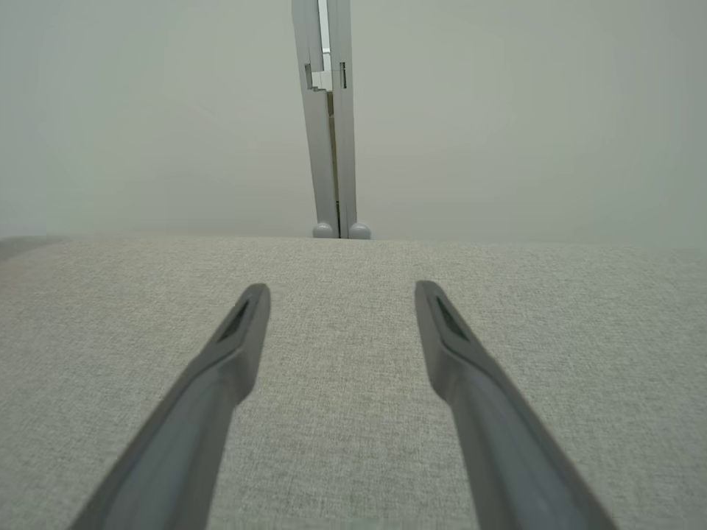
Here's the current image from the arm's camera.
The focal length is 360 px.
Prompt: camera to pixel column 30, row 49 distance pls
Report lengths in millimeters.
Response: 566 millimetres from the camera.

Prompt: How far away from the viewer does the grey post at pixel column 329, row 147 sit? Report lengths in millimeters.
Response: It's roughly 600 millimetres from the lens.

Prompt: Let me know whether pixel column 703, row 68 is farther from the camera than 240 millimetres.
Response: Yes

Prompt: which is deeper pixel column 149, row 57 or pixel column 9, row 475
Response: That's pixel column 149, row 57.

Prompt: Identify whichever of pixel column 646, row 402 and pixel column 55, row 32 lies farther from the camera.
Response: My answer is pixel column 55, row 32.

